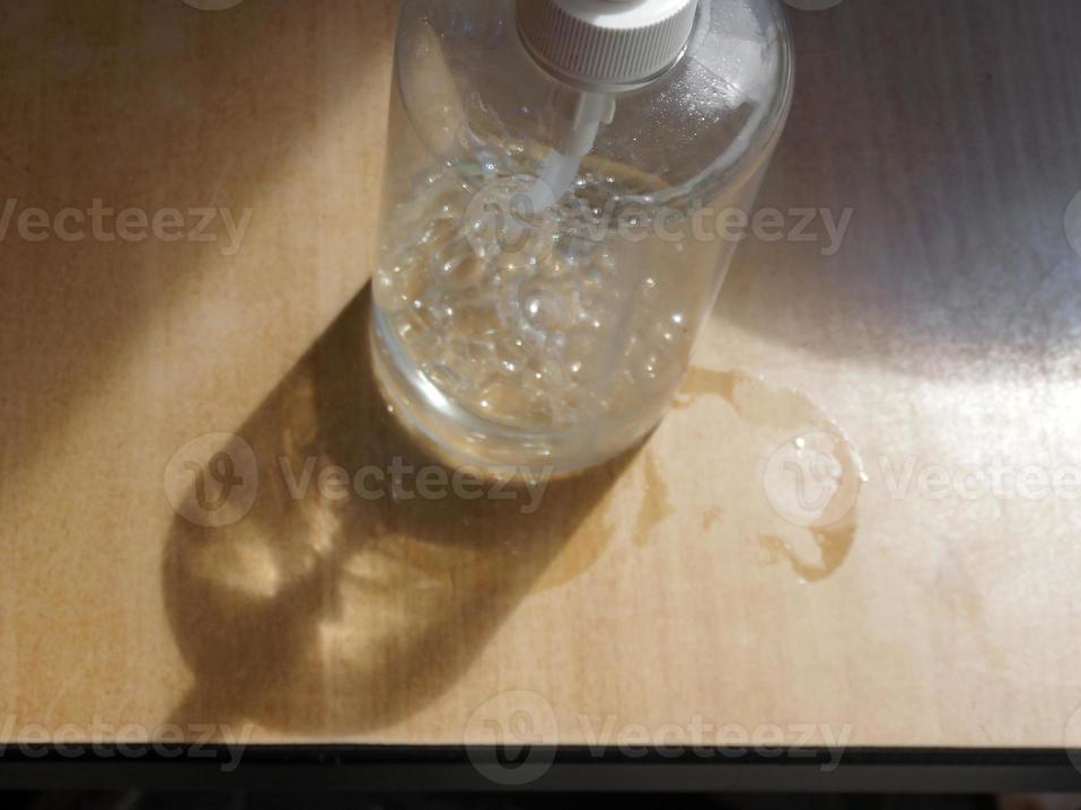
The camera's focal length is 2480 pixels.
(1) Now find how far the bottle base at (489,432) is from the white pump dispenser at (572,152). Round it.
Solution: 8 centimetres.
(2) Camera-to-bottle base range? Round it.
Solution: 60 centimetres.
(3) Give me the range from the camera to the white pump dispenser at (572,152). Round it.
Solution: 55 centimetres.
